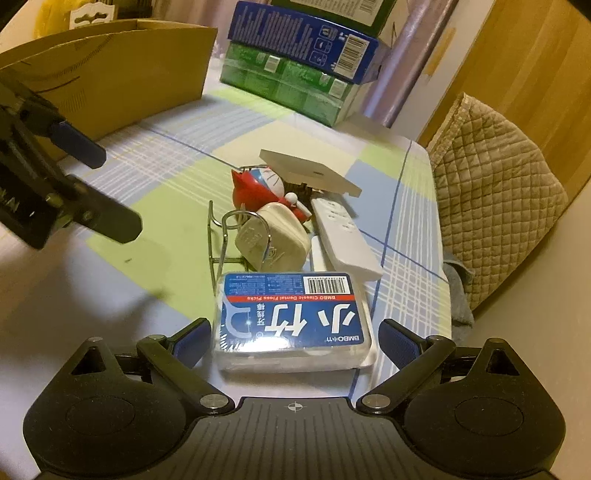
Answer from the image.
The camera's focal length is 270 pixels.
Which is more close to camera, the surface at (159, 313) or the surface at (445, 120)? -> The surface at (159, 313).
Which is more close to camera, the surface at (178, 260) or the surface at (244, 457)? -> The surface at (244, 457).
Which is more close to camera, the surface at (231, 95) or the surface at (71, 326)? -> The surface at (71, 326).
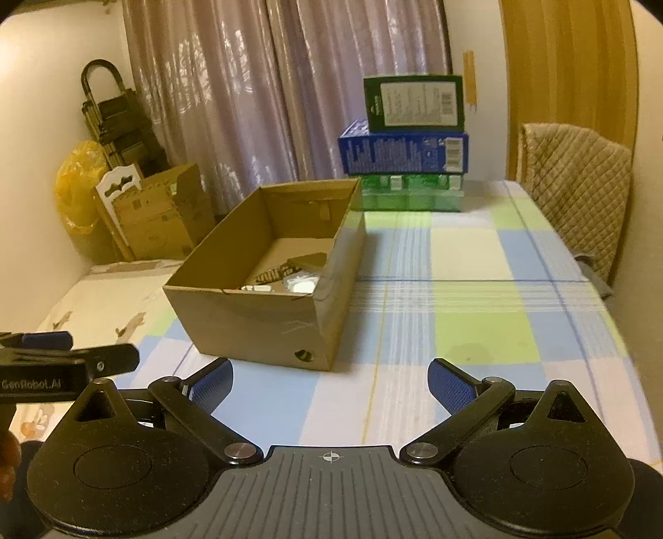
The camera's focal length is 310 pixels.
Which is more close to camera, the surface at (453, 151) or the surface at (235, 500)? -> The surface at (235, 500).
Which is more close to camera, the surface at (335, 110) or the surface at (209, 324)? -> The surface at (209, 324).
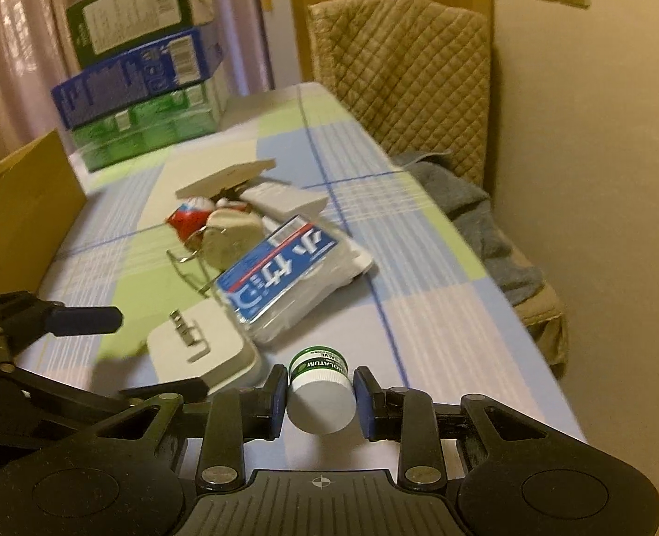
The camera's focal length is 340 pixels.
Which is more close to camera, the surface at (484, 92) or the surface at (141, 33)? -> The surface at (141, 33).
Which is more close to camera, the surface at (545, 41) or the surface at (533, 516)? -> The surface at (533, 516).
